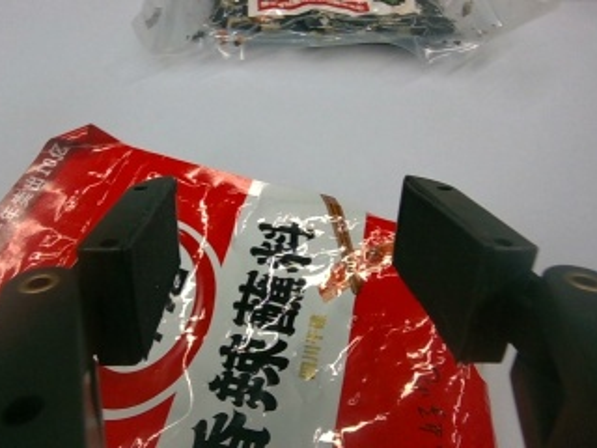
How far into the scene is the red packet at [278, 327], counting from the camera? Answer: Approx. 15.7 centimetres
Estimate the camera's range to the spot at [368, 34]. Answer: Approx. 26.9 centimetres
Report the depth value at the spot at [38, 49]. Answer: Approx. 25.7 centimetres
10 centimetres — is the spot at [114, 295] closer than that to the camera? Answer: Yes
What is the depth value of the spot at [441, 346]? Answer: Approx. 14.5 centimetres
